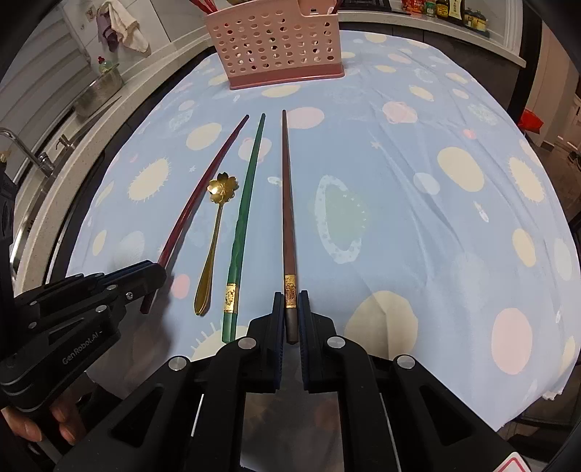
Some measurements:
At which pixel can you see a brown chopstick, and how far away, in centimetres?
column 288, row 203, 17 cm
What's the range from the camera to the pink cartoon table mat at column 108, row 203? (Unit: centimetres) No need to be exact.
can't see any pink cartoon table mat
